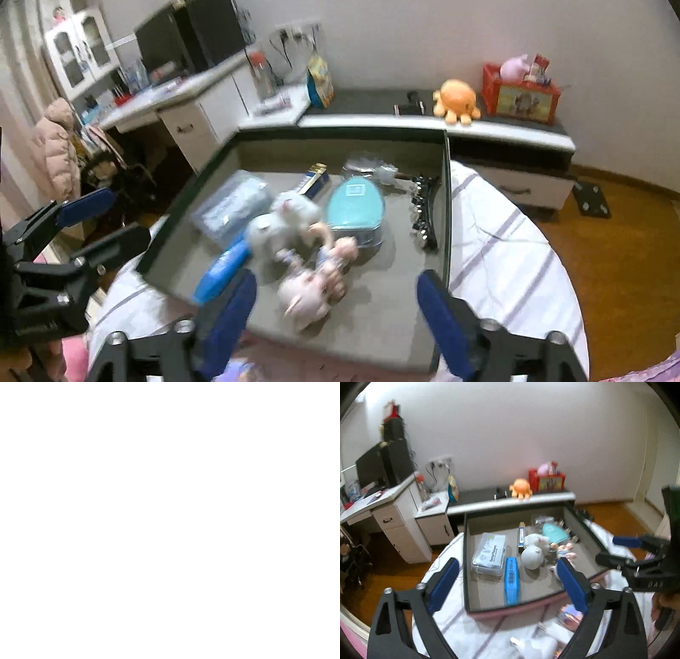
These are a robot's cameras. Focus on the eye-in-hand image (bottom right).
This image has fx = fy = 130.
Could you tell me the width of the orange plush octopus seen at (521, 488), in cm? Just the number. 17.0
Report the depth value at the pinkish packet seen at (570, 616). Measure in cm. Just the number. 14.0
Find the depth of the grey open tray seen at (465, 552). Measure in cm. Just the number. 23.1
Please compare the long blue case seen at (511, 577) and the red box seen at (547, 480) and say which is nearer to the camera. long blue case
how far away is the orange plush octopus seen at (521, 488) from the camera in this shot
Measure in cm. Just the number. 106.9
